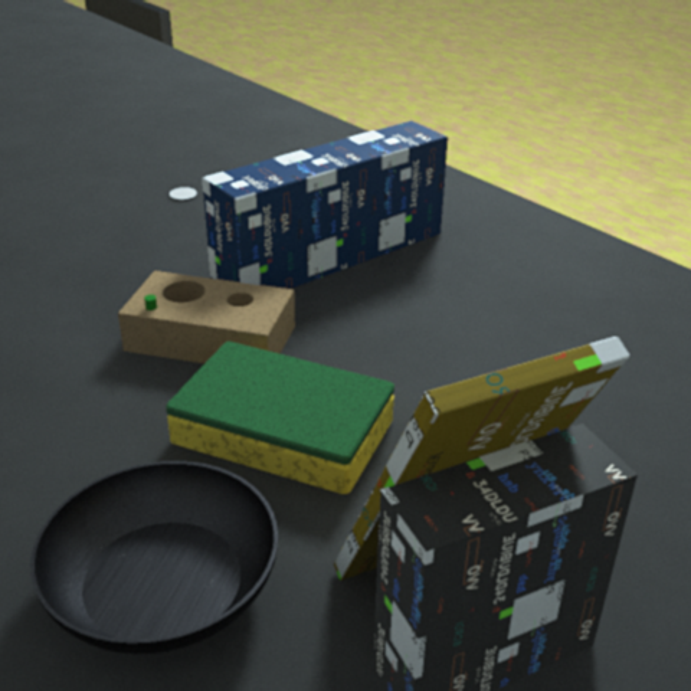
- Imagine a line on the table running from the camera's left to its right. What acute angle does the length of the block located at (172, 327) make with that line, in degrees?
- roughly 14°
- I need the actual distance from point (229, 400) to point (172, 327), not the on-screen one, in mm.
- roughly 84 millimetres
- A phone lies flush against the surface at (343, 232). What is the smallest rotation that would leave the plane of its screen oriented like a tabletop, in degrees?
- roughly 90°
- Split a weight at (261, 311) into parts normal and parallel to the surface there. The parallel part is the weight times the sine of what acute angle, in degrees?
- roughly 0°
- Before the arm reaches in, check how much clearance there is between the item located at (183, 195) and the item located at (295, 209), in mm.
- roughly 121 millimetres
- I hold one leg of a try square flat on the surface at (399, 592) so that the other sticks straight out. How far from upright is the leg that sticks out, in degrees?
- roughly 90°
